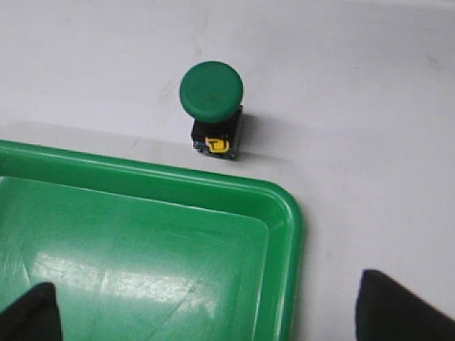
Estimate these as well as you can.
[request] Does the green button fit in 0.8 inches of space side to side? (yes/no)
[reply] No.
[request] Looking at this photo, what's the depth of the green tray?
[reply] 12.9 inches.
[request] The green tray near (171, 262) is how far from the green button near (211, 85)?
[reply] 4.9 inches.
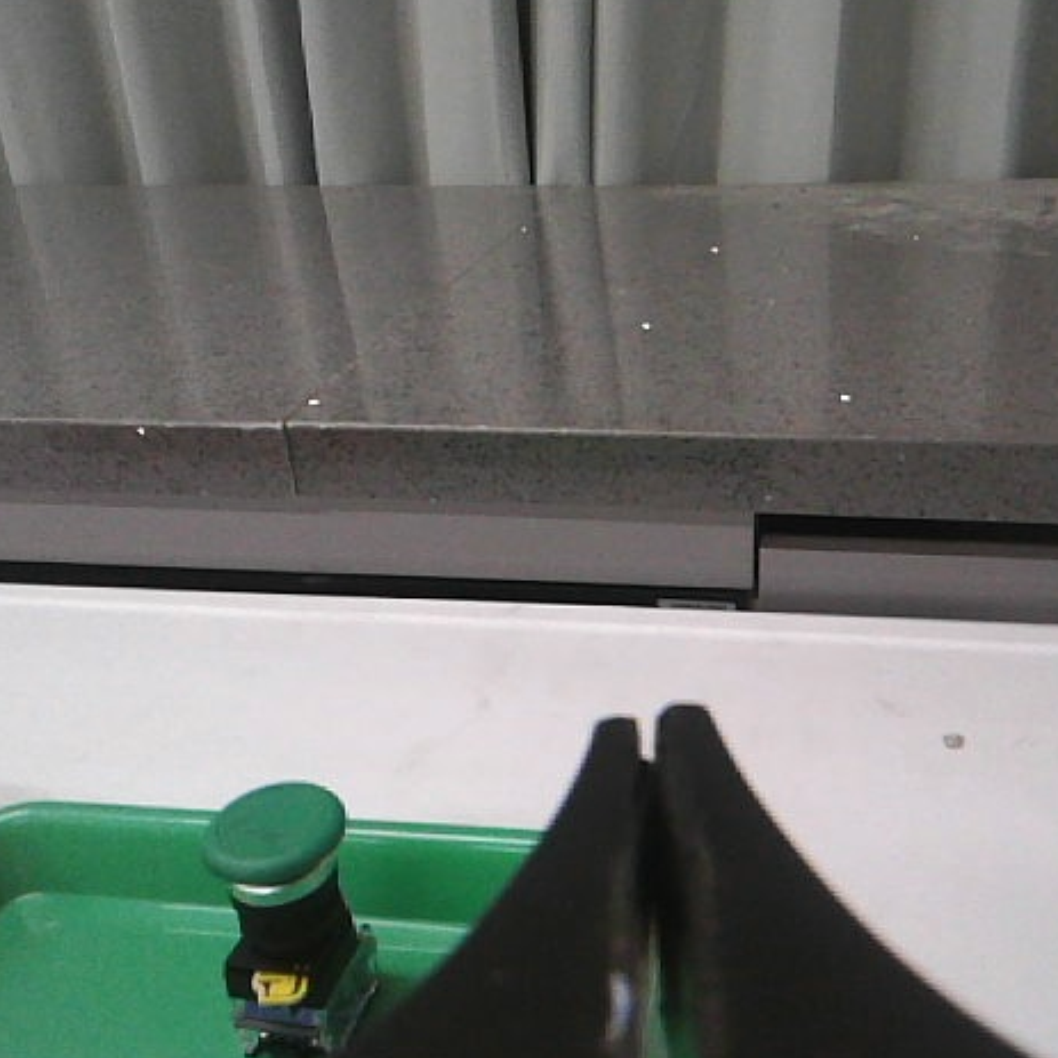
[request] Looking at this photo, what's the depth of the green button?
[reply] 12.2 inches.
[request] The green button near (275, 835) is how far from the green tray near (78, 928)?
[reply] 5.1 inches.
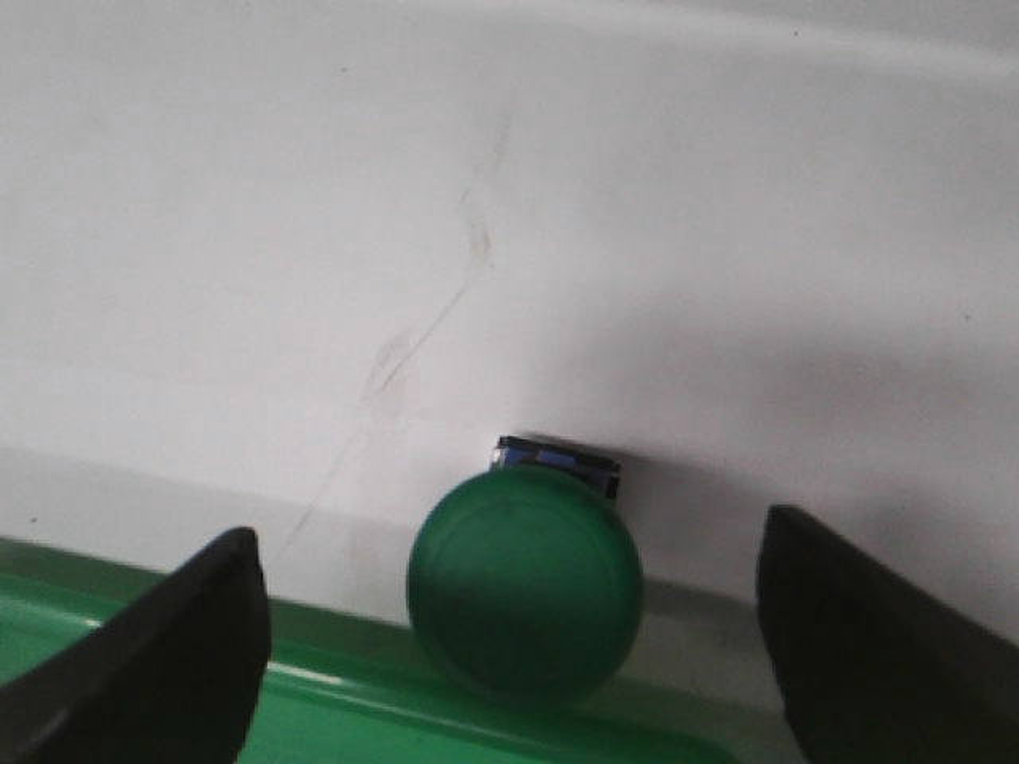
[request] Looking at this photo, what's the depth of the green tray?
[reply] 6.9 inches.
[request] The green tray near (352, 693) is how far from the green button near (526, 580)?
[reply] 2.9 inches.
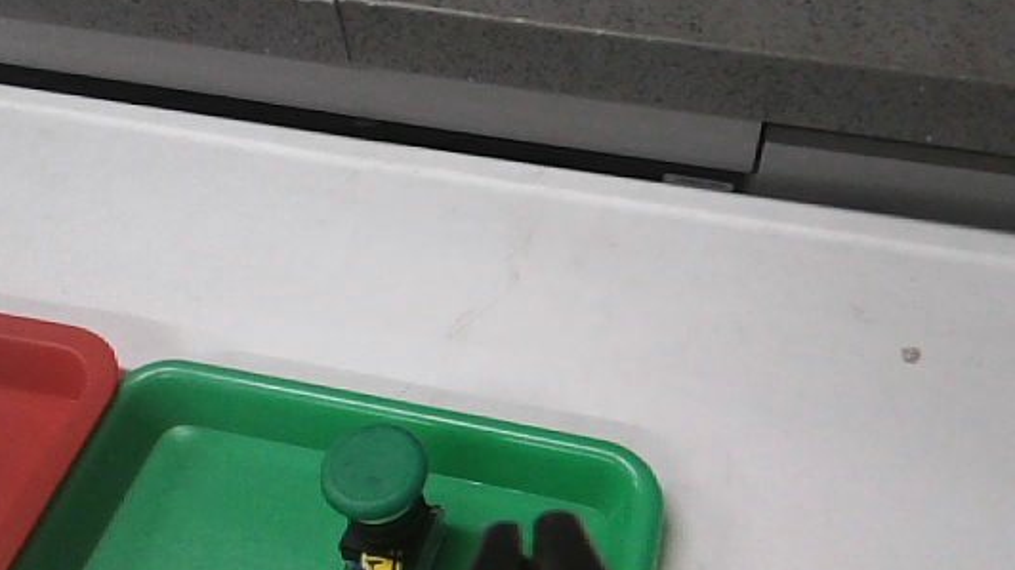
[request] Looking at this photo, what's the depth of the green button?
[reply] 13.1 inches.
